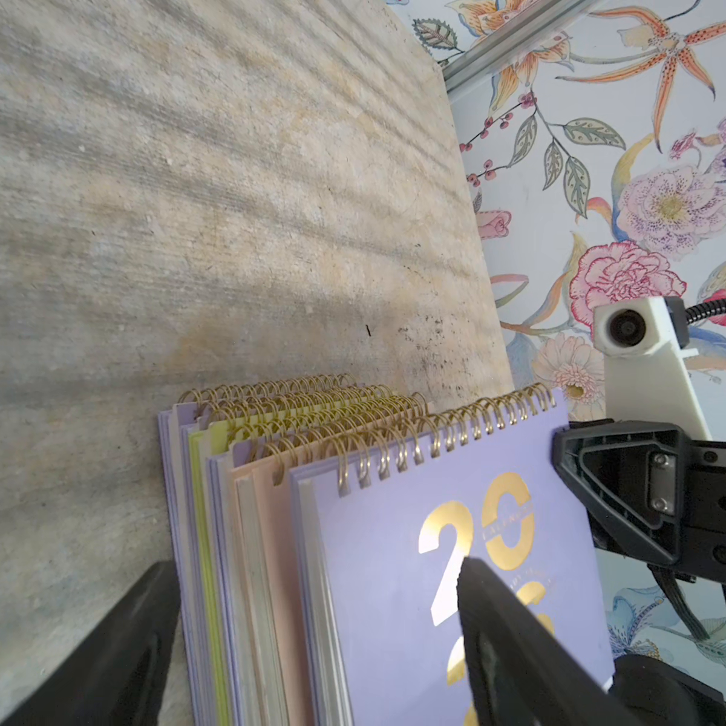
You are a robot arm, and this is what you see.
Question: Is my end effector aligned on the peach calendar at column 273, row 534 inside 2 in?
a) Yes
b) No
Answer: a

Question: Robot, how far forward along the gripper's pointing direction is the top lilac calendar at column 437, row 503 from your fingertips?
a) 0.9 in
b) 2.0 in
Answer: b

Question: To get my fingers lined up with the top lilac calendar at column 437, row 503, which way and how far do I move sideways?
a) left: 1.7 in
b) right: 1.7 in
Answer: b

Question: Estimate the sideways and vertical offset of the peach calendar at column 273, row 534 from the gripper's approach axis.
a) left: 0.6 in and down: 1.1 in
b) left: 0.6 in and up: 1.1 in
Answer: a

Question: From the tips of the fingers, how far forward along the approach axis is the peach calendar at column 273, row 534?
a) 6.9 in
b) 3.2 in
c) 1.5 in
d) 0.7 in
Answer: c

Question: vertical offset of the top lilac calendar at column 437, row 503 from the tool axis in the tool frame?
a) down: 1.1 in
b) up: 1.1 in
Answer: a

